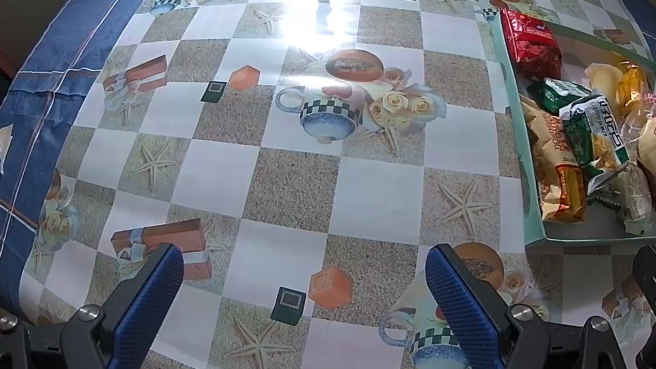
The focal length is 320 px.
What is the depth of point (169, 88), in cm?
30.9
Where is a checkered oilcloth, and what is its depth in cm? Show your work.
Pixel: (319, 106)
Edge pixels: (302, 107), (361, 112)
Span in the image = √((361 − 302)² + (112 − 107)²) = 59 px
Real span ≈ 5.0 cm
Distance = focal length × real span ÷ span in the image = 320 × 5.0 ÷ 59 = 27.1 cm
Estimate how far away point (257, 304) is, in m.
0.210
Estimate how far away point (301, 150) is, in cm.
25.9
